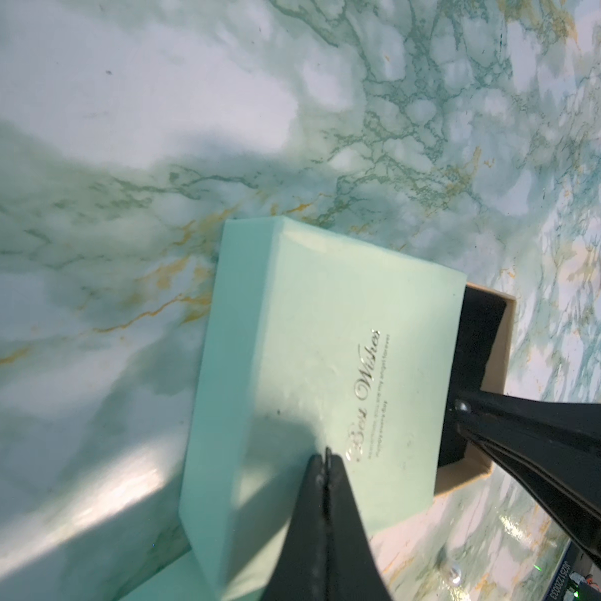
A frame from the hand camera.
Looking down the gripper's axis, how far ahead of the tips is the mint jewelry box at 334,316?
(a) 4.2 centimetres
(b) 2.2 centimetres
(b) 2.2 centimetres
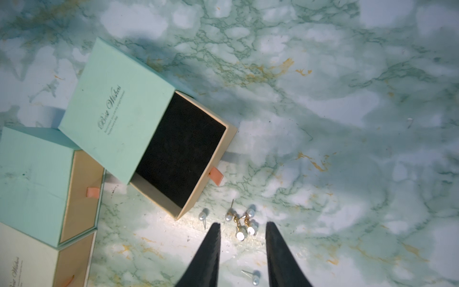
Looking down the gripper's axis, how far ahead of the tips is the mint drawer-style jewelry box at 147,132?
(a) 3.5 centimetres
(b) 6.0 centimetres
(b) 6.0 centimetres
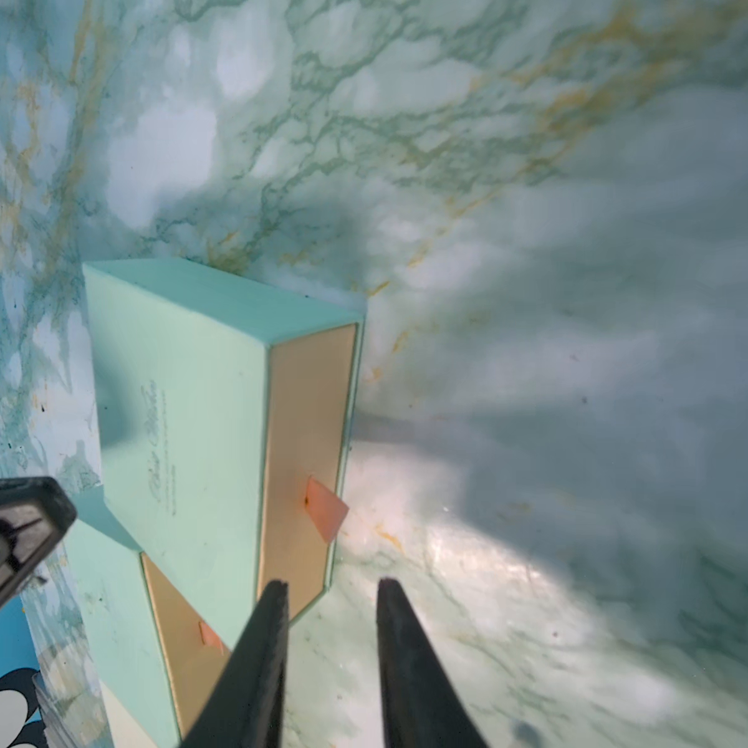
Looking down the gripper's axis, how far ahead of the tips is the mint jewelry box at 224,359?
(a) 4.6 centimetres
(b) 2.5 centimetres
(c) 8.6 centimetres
(b) 2.5 centimetres
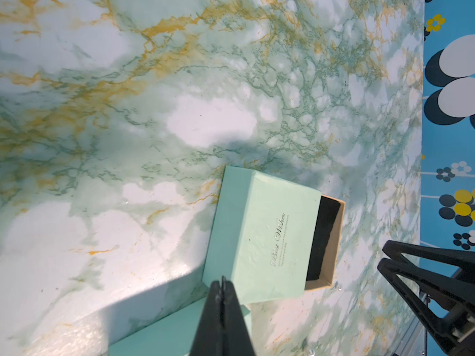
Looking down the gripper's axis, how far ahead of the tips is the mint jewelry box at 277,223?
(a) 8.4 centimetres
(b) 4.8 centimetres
(a) 8.4 centimetres
